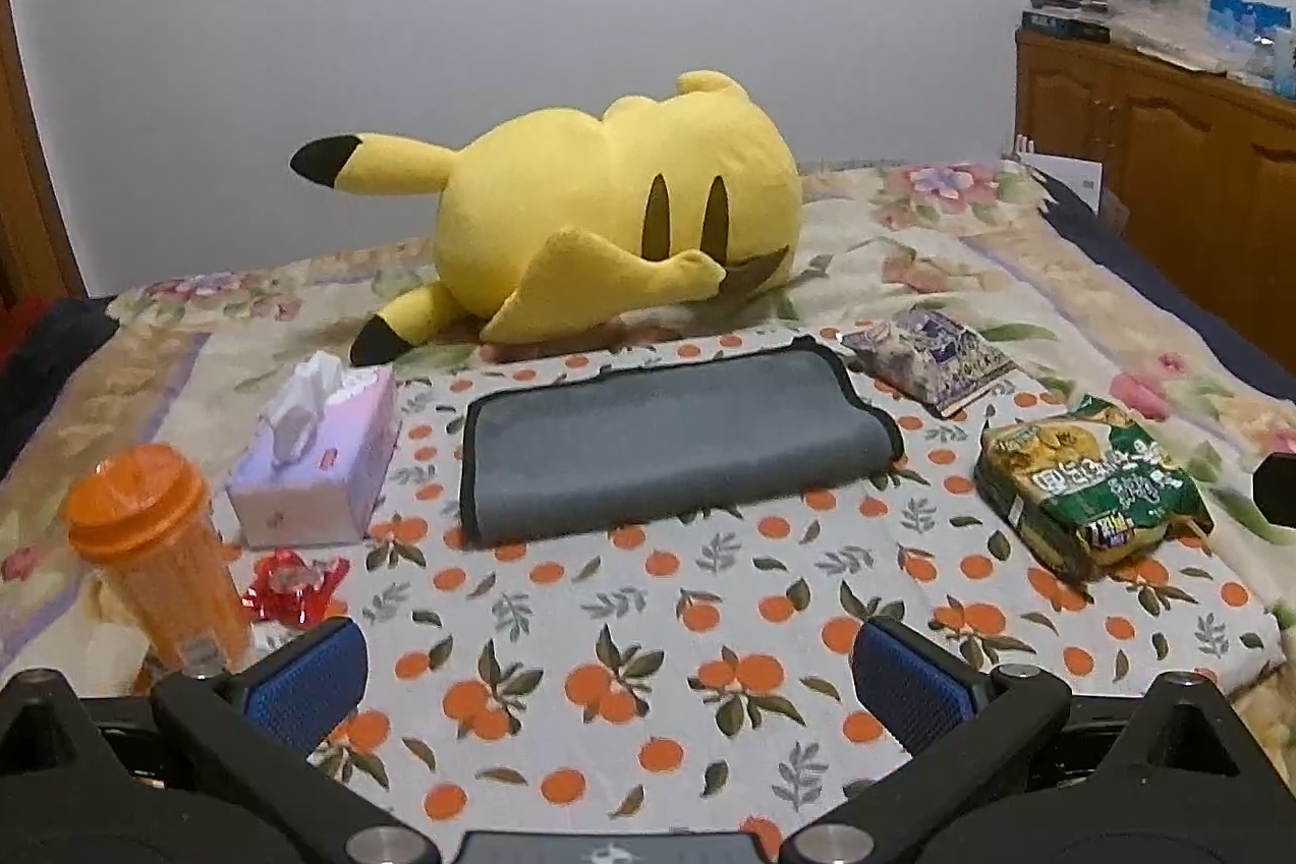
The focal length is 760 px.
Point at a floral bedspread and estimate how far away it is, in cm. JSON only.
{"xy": [1067, 294], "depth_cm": 77.0}
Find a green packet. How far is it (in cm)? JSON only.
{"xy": [1092, 487], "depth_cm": 41.1}
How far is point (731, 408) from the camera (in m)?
0.574
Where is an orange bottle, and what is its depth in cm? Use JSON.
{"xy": [156, 549], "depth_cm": 32.0}
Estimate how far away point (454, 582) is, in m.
0.457
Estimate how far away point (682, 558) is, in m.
0.458
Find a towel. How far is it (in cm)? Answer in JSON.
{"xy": [670, 442], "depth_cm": 53.9}
